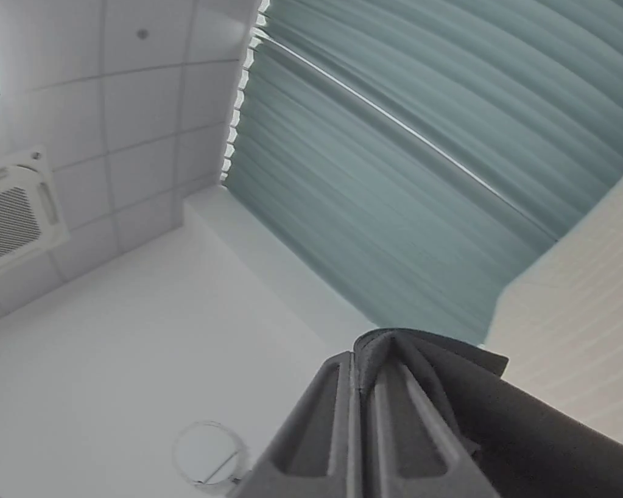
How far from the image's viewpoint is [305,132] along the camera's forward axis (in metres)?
2.259

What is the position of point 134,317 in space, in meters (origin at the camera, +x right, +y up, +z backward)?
(-1.511, -0.616, -2.571)

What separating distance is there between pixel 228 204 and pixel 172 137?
934 millimetres

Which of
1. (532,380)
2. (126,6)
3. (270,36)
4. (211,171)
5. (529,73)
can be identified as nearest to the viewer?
(532,380)

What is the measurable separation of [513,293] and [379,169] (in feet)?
3.746

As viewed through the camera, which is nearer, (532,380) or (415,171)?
(532,380)

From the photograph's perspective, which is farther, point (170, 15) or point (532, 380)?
point (170, 15)

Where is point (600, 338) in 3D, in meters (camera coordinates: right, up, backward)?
(0.717, -0.263, -0.601)

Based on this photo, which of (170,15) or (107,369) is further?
(107,369)

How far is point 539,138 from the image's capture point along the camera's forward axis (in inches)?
50.98

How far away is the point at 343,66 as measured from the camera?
5.902 feet

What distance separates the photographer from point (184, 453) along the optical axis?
82.68 inches

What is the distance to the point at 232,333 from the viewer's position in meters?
2.671

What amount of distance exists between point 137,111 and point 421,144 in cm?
195.9

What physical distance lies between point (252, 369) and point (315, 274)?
988 mm

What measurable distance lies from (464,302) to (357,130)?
1.447 meters

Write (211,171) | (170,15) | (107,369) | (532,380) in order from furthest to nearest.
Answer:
(211,171), (107,369), (170,15), (532,380)

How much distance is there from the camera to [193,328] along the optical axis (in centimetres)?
263.5

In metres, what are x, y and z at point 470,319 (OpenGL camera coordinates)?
(1.162, -0.557, -2.168)

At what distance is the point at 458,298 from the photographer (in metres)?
2.136

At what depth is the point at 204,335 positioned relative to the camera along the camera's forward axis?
2619mm

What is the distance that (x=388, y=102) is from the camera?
1.736 metres

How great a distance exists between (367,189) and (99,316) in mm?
2461
